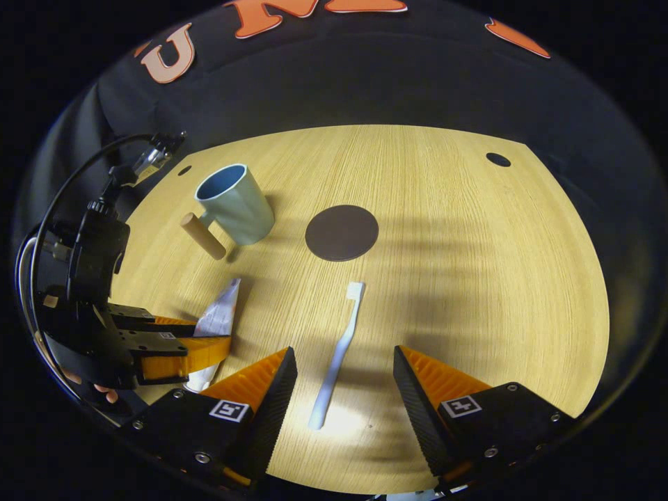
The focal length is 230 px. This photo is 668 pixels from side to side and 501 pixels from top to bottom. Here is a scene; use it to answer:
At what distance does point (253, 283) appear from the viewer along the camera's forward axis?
0.23 meters

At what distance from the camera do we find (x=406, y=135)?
378 millimetres

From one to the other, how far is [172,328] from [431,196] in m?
0.34

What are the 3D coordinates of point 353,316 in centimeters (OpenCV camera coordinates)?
(1.7, 6.6, 18.9)

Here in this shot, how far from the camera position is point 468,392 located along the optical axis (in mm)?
69

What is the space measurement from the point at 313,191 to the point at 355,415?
1.007ft

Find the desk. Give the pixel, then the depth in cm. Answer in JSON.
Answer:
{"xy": [483, 278], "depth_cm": 18.3}

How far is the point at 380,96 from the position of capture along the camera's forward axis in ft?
1.18

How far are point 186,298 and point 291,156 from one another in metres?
0.34

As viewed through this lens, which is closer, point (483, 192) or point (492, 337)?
point (492, 337)

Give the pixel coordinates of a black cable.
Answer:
(57, 197)

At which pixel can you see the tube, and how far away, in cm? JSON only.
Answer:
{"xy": [217, 321], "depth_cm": 18.5}

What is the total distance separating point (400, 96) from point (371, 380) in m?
0.54

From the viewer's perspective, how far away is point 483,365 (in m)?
0.14

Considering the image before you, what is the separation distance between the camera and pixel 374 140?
0.38 m

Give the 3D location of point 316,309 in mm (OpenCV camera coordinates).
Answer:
(-17, 63, 201)

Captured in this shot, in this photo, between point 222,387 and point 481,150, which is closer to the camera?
point 222,387

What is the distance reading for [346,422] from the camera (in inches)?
5.15

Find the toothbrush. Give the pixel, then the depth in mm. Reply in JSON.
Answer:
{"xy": [337, 352], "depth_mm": 171}

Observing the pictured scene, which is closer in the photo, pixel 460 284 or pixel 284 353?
pixel 284 353

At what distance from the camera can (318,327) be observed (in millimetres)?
190
